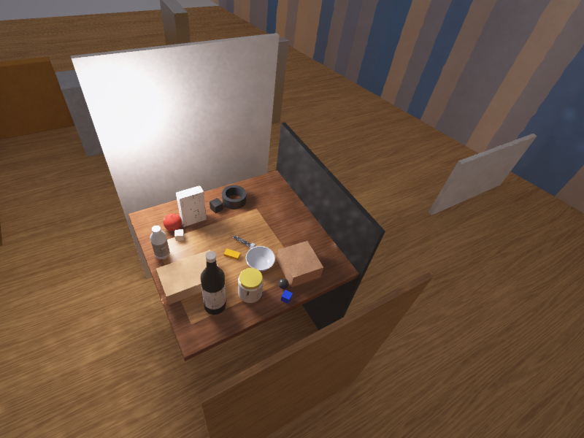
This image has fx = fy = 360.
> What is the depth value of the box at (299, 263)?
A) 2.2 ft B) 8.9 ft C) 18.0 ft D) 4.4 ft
D
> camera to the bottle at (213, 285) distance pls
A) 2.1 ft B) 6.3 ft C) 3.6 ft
C
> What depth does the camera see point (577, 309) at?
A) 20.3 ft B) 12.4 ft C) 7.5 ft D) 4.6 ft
C
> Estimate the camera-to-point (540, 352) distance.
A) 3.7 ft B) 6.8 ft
B
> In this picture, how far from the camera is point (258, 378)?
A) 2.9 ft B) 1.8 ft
A
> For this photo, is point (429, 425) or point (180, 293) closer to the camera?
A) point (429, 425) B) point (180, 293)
B
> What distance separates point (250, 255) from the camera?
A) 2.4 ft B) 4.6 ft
B
